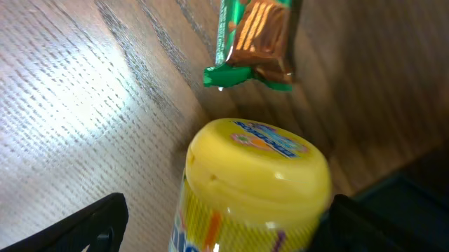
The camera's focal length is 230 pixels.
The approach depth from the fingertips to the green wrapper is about 0.024 meters.
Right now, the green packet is 0.075 meters from the gripper tips.
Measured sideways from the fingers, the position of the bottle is 0.010 meters right.
